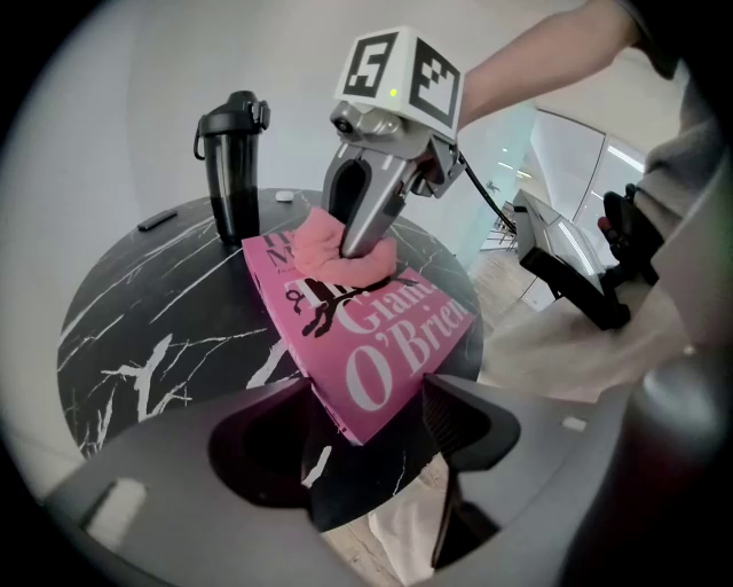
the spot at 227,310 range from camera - 6 inches
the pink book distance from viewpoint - 5 inches
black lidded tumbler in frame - Yes
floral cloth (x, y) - No floral cloth in this image
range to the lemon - Not found
